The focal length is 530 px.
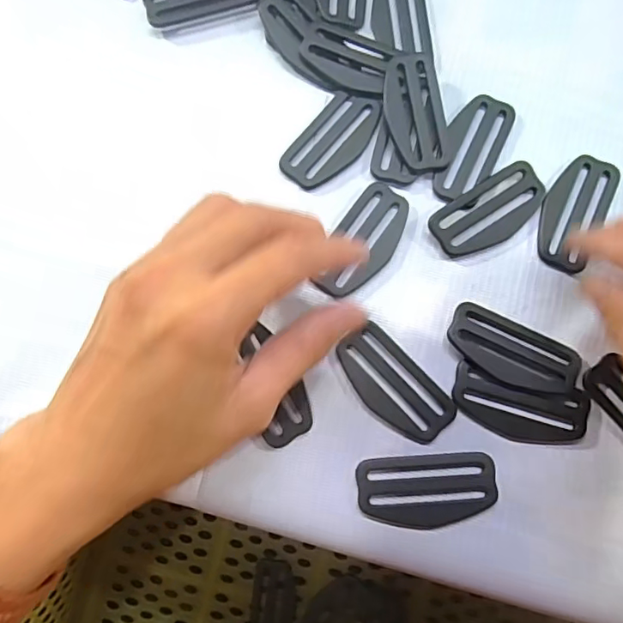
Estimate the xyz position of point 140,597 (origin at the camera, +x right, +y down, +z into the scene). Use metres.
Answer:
(-0.117, 0.196, 0.365)

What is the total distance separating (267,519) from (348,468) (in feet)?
0.14

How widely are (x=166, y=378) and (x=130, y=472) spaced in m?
0.03

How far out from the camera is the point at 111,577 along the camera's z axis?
36.7cm

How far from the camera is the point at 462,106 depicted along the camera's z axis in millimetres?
266

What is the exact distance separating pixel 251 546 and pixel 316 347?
0.23 meters

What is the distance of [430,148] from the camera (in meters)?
0.26

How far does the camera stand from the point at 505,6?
279 millimetres

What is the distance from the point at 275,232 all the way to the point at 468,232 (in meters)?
0.11

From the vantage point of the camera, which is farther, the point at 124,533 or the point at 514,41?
the point at 124,533

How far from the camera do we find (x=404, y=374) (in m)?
0.24

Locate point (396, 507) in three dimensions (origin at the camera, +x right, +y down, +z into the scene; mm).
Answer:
(37, 84, 228)

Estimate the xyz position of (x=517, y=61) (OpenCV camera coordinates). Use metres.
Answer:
(0.107, -0.129, 0.275)

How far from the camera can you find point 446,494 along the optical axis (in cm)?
23.0

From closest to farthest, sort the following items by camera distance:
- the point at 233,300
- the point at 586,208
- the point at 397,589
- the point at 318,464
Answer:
1. the point at 233,300
2. the point at 318,464
3. the point at 586,208
4. the point at 397,589

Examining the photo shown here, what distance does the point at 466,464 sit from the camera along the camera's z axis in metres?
0.23

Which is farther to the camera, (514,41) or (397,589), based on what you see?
(397,589)

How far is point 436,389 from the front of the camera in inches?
9.40

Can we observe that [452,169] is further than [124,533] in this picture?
No

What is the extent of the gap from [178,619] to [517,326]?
300 millimetres

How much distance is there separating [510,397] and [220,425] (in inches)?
5.25

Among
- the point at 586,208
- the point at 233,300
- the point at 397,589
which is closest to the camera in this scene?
the point at 233,300

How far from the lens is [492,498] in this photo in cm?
22.8
